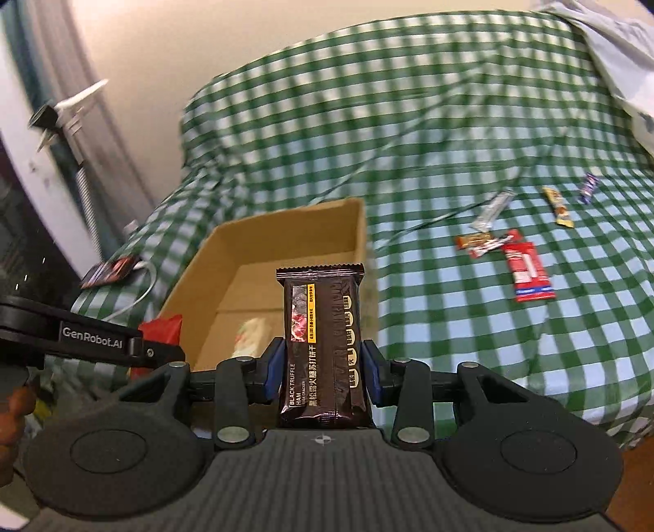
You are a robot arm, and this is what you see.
Give the pixel coordinates of the dark brown cracker pack. If it isn't there, say 'skip'.
=> x=321, y=348
Tell me how far it is between the box at pixel x=348, y=229 and the spot at x=191, y=393. A rough figure will do. Don't use digits. If it isn't there, say 'skip'.
=> four hundred fifty-eight millimetres
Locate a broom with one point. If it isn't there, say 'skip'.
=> skip
